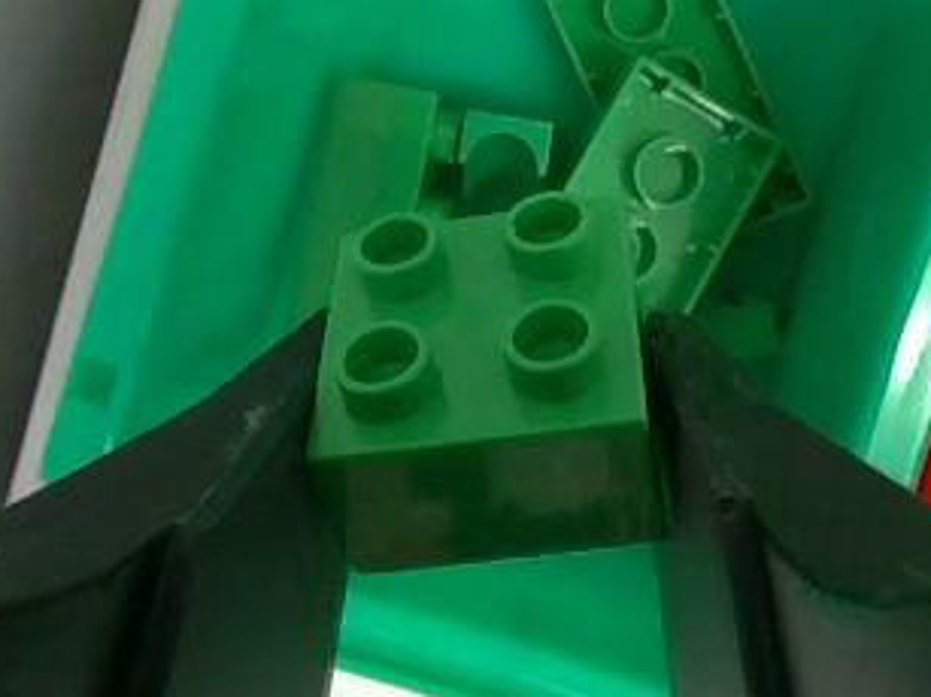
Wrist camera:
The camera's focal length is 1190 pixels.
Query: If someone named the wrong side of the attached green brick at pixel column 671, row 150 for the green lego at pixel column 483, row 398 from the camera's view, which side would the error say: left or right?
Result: Right
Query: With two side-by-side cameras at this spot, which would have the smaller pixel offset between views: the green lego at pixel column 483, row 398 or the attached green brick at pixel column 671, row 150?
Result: The attached green brick
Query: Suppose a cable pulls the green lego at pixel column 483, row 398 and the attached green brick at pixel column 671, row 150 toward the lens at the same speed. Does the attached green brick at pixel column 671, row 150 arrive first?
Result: No
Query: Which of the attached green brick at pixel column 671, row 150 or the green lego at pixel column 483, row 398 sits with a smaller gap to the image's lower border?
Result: The green lego
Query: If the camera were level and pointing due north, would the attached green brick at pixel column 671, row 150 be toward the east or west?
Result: East
